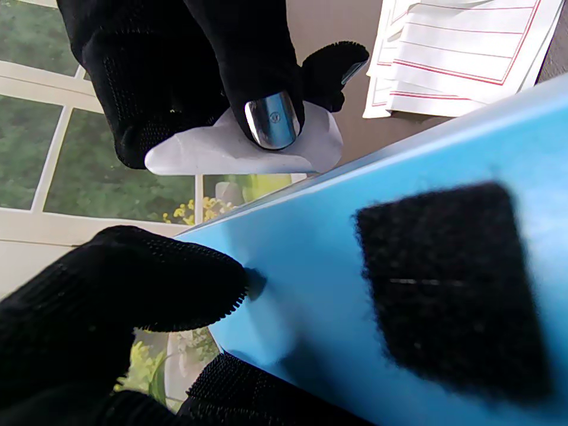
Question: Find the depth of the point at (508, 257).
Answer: around 44 millimeters

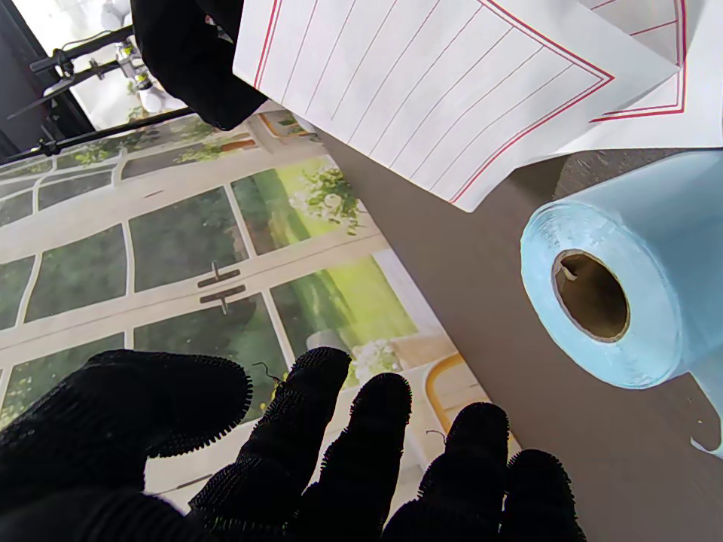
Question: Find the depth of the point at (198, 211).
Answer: around 762 millimeters

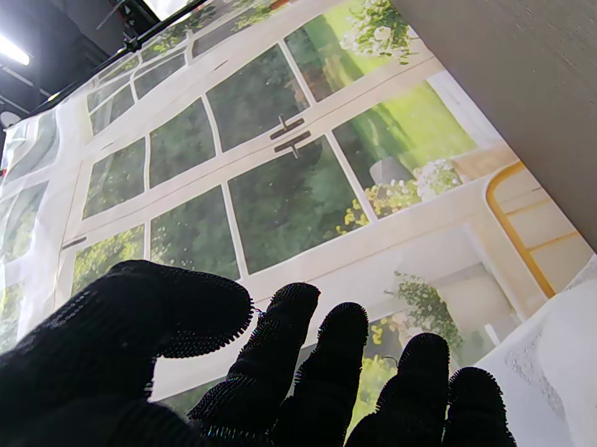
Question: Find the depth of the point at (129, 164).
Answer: around 768 millimeters

